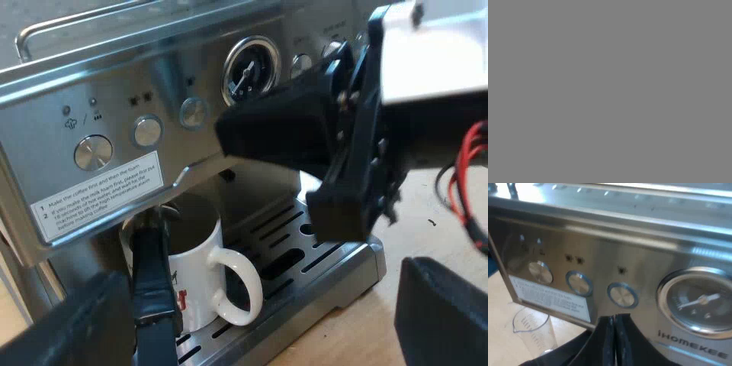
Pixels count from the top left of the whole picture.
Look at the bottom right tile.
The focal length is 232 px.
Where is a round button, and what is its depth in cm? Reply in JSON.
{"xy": [622, 296], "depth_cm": 13.9}
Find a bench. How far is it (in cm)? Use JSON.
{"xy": [499, 297], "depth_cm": 54.0}
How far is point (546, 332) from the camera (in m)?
0.344
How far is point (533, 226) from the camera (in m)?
0.137
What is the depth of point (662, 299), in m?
0.127
